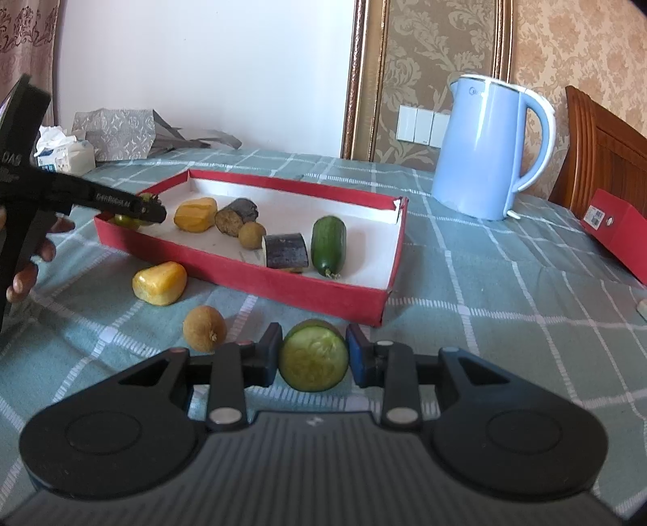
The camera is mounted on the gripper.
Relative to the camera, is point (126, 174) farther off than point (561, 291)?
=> Yep.
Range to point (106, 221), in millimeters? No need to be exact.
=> ~287 millimeters.
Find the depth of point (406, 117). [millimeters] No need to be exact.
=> ~660 millimeters.
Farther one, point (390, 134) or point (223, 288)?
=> Point (390, 134).
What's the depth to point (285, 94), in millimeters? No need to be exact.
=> ~758 millimeters.
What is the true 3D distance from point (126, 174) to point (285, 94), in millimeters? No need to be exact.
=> ~485 millimeters.
